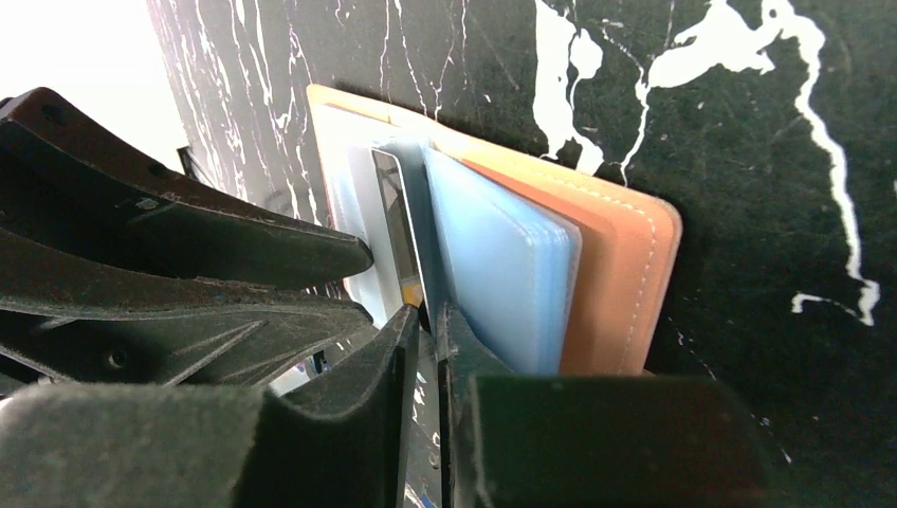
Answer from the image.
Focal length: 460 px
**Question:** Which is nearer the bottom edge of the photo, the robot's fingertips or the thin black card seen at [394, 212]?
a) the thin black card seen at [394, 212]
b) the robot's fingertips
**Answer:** b) the robot's fingertips

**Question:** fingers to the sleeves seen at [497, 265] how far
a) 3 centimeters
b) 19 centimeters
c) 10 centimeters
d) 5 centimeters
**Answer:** d) 5 centimeters

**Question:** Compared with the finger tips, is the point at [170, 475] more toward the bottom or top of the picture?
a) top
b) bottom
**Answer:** b) bottom

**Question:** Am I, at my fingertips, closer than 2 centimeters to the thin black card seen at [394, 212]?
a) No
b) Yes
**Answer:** a) No

